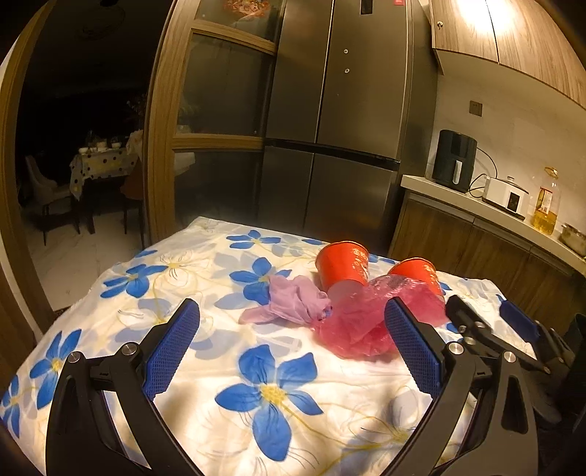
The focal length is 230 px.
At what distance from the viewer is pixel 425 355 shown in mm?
66

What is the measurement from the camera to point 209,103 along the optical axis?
0.896 m

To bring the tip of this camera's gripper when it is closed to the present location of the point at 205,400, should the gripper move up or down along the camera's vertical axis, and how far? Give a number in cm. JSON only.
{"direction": "down", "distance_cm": 9.1}

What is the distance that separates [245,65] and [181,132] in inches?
20.14

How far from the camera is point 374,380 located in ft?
0.580

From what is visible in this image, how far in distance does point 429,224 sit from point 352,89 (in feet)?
1.997

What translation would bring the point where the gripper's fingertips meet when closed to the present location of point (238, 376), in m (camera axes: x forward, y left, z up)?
(0.033, 0.045, -0.082)

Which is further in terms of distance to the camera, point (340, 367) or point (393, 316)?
point (340, 367)

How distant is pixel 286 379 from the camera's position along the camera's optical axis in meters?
0.169

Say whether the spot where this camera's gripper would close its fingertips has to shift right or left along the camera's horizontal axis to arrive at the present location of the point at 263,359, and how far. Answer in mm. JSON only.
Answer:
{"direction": "left", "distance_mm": 25}

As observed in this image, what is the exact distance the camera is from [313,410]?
14.3 cm

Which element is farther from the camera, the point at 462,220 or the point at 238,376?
the point at 462,220

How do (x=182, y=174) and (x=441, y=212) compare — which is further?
(x=182, y=174)

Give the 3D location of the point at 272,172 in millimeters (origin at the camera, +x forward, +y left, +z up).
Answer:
(1120, 97, 341)

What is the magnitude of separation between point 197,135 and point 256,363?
39.34 inches

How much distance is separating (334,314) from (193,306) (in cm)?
14.2

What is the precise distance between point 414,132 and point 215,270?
3.082ft

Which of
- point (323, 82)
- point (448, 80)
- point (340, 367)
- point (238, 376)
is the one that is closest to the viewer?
point (238, 376)

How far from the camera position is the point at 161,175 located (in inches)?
32.88

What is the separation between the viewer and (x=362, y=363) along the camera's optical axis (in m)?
0.195

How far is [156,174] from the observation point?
81.8 cm

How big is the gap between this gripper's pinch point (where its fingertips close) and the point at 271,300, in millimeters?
124

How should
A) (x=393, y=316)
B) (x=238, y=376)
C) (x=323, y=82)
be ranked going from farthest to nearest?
(x=323, y=82), (x=238, y=376), (x=393, y=316)

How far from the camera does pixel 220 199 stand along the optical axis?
118.0 centimetres

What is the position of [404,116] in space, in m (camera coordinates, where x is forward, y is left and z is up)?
(0.646, -0.399, 0.438)

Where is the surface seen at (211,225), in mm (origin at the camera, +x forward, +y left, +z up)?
(473, 174, 31)
